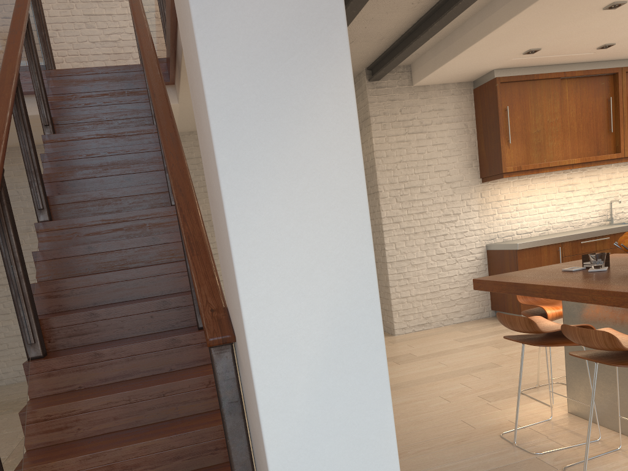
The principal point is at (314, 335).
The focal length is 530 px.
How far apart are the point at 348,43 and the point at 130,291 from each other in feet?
7.13

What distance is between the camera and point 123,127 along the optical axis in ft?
15.5

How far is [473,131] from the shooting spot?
6336mm

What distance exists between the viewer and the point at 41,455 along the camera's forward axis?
245cm

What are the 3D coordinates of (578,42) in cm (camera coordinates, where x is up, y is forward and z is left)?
(288, 527, -260)

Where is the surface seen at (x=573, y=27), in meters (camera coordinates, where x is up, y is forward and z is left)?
(2.75, 4.78, -2.32)

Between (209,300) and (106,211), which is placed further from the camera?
(106,211)

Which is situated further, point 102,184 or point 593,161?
point 593,161

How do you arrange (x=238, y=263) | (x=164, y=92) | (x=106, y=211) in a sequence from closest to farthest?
(x=238, y=263), (x=164, y=92), (x=106, y=211)

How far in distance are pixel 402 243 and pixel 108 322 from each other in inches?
161

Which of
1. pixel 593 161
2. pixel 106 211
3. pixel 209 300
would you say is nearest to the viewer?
pixel 209 300

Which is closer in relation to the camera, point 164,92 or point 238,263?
point 238,263

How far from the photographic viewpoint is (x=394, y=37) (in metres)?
5.05

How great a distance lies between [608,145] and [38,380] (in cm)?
664

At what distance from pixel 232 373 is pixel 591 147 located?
6091 mm

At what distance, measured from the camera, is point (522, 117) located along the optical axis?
6.01m

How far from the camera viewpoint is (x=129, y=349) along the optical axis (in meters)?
2.85

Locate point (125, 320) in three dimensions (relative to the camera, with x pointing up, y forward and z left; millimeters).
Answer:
(84, 3056, 1078)

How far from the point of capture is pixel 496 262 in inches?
254

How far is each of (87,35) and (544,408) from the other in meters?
6.64

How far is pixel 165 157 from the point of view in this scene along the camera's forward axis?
279 centimetres

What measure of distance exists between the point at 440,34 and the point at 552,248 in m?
2.64

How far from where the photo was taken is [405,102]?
19.9 ft
